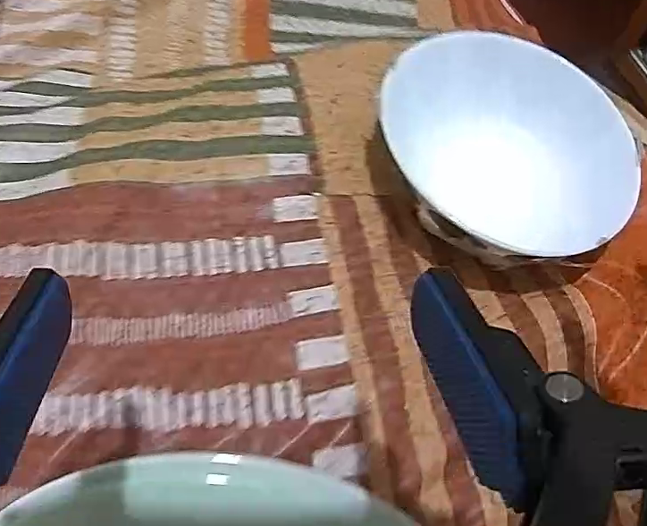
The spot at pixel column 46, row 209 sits 23.2 centimetres from the camera.
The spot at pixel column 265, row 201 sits 25.6 centimetres from the camera.
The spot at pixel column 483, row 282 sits 25.9 centimetres from the camera.
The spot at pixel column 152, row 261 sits 23.4 centimetres from the camera.
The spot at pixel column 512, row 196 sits 29.2 centimetres from the camera.
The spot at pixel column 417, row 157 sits 27.6 centimetres from the camera.
